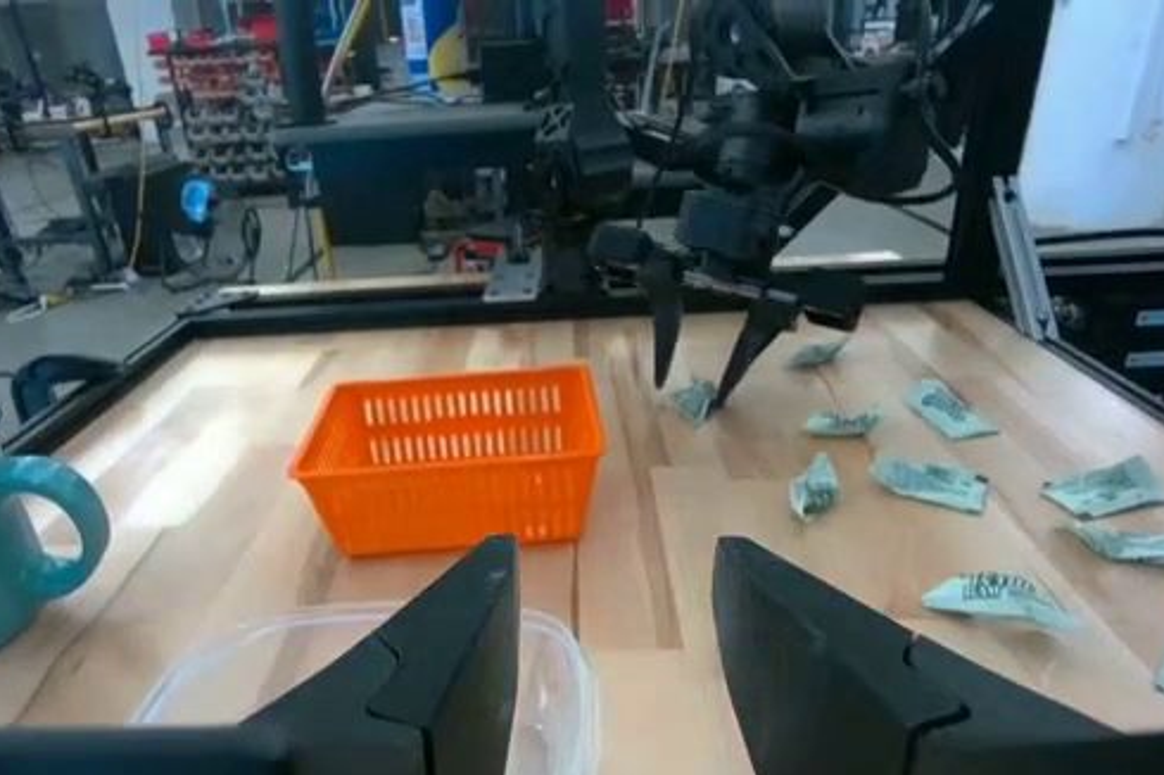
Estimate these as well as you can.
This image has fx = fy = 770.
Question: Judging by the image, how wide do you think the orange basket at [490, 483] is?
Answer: 5.7in.

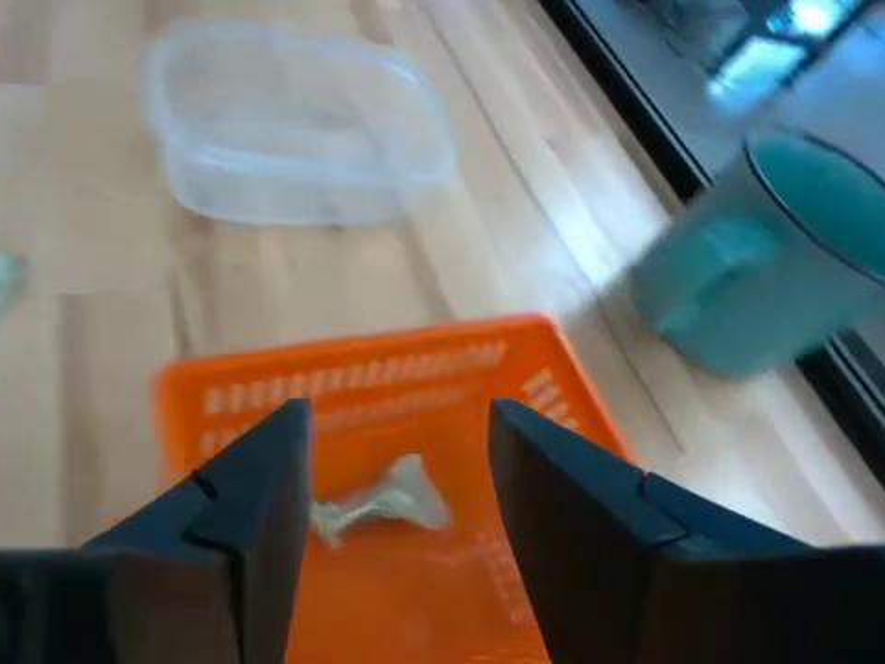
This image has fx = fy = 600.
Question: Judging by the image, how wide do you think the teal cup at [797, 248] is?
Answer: 3.6in.

